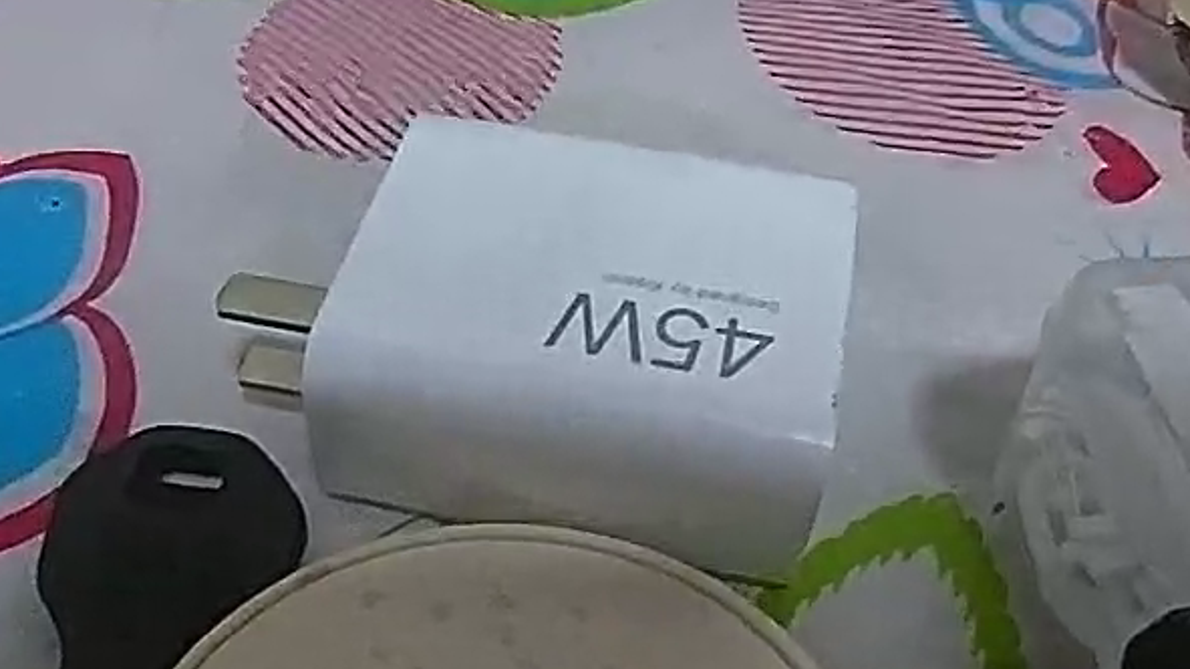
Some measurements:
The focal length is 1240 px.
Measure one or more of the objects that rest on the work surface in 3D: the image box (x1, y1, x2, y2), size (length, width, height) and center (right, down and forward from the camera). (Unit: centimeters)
white power adapter: [221, 117, 856, 580], [7.6, 4.3, 2.6], [-1.1, 0.1, 14.3] cm

